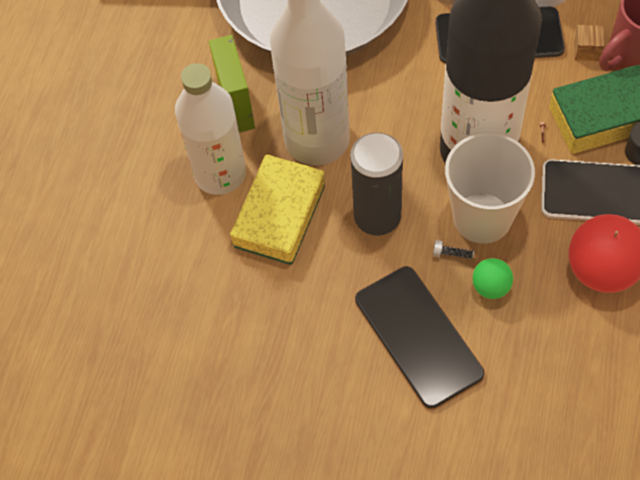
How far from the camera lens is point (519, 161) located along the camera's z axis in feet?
3.917

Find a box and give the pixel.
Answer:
(232, 79)

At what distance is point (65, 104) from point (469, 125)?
19.35 inches

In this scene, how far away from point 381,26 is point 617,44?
28.1 centimetres

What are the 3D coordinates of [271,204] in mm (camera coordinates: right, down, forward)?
(-53, -39, 1244)

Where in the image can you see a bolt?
(451, 251)

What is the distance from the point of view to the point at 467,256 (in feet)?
4.024

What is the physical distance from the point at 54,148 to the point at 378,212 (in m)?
0.400

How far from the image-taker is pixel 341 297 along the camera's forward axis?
1223 millimetres

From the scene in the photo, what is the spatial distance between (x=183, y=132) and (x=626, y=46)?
1.686ft

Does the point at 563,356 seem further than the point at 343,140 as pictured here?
No

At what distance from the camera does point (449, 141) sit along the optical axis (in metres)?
1.245

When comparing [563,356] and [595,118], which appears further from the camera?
[595,118]

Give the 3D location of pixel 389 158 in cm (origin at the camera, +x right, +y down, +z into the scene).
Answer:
(7.0, -8.2, 114.4)

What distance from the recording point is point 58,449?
1.161 meters

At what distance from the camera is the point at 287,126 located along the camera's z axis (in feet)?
4.115

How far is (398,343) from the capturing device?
3.893 feet

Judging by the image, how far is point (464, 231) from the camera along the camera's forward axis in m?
1.232

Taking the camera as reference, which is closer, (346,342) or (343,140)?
(346,342)
